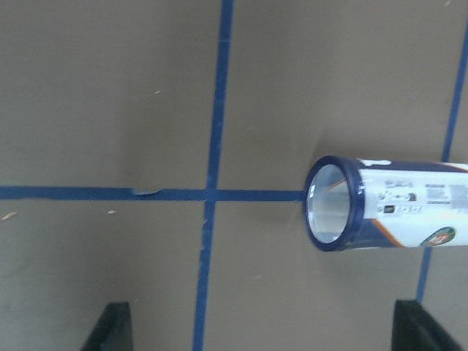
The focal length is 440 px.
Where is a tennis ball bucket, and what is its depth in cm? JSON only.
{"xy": [364, 203], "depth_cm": 32.0}
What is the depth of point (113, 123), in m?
0.323
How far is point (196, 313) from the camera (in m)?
0.378
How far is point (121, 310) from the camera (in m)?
0.137
